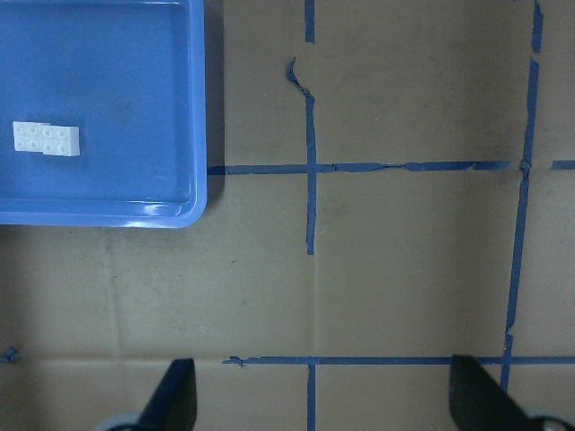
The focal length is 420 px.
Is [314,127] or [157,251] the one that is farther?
[157,251]

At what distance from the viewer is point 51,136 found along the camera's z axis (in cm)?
45.9

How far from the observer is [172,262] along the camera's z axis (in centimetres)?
50.4

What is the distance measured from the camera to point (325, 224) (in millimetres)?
485

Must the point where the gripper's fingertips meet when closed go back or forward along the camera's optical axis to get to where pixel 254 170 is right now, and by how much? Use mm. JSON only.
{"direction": "forward", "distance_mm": 314}

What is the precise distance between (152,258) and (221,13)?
28.8cm

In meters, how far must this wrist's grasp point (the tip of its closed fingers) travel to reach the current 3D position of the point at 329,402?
0.42

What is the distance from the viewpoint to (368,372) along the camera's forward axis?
523 mm

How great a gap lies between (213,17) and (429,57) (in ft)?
0.76

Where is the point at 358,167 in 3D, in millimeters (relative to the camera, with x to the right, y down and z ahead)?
(78, -54, 470)

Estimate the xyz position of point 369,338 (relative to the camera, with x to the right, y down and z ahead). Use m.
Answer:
(0.099, 0.152, 0.513)

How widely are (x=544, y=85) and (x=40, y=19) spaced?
0.55 meters

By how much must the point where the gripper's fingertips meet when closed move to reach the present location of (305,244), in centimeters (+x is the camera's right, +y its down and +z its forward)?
(0.8, -2.3, 33.1)

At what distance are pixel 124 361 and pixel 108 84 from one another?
0.34 metres

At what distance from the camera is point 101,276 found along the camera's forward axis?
51.2 centimetres

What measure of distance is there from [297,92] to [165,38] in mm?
153

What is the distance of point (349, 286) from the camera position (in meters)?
0.50

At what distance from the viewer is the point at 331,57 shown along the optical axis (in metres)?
0.45

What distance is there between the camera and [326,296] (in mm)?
504

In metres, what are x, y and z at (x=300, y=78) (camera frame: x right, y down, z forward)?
(0.012, -0.148, 0.452)

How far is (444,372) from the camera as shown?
1.702 ft

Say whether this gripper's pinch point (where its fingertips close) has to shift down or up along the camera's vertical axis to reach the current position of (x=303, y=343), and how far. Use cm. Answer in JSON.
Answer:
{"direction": "down", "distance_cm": 10.1}

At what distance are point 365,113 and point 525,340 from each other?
33.7cm

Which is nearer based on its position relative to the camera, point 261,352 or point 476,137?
point 476,137

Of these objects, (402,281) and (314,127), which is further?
(402,281)
